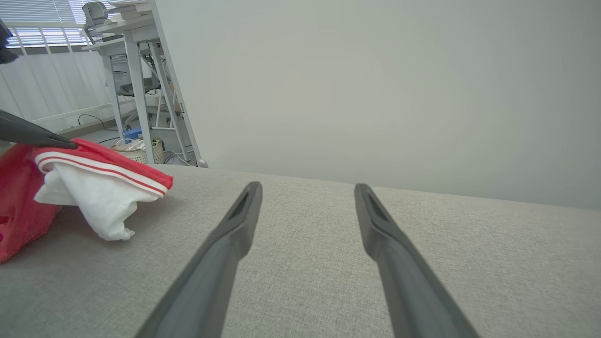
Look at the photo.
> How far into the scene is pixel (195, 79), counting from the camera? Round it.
71 centimeters.
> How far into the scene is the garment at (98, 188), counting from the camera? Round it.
26 centimeters.
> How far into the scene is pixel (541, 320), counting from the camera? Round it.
17 centimeters.
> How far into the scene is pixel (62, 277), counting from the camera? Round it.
25 centimeters.
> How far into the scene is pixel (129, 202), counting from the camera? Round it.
28 centimeters.
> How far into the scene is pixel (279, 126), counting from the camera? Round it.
66 centimeters.
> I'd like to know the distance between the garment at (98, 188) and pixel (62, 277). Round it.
11 centimeters.
